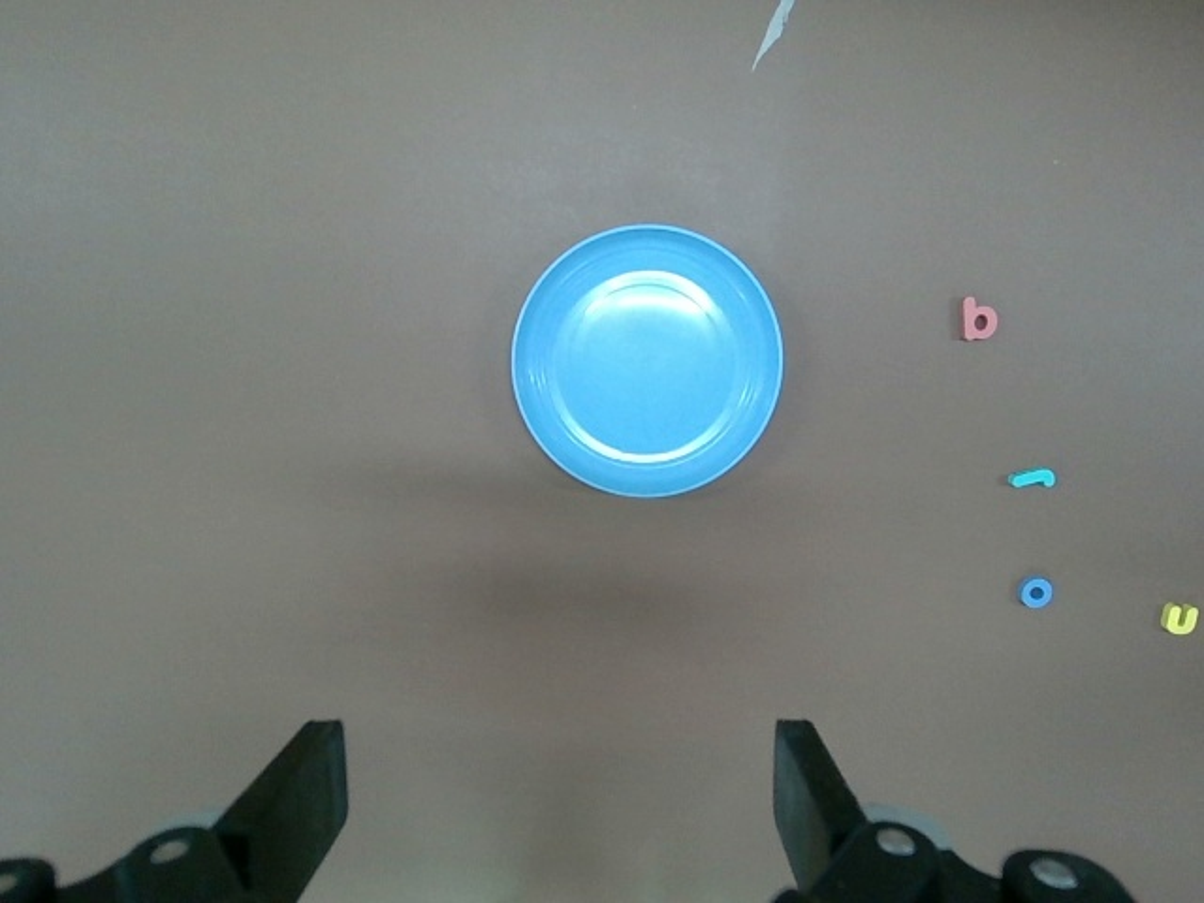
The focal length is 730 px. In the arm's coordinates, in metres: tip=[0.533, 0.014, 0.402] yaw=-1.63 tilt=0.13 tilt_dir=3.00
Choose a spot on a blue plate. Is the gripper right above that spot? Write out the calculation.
Blue plate: pixel (646, 362)
Spot straight below the gripper: (599, 429)
Gap right in the image ≈ 0.035 m
Gap up in the image ≈ 0.050 m
Image right, in the arm's axes = (cos(yaw), sin(yaw)) = (cos(-1.63), sin(-1.63)) = (-0.059, -0.998)
Image up, in the arm's axes = (-sin(yaw), cos(yaw)) = (0.998, -0.059)
Move = gap right × image right + gap up × image up = 0.035 × (-0.059, -0.998) + 0.050 × (0.998, -0.059) = (0.048, -0.038) m
New position = tip + move = (0.533, 0.014) + (0.048, -0.038) = (0.581, -0.024) m
Length of the move = √(0.048² + (-0.038)²) = 0.061 m
Lined up (within 0.02 m)? 0.061 ≥ 0.02, so no
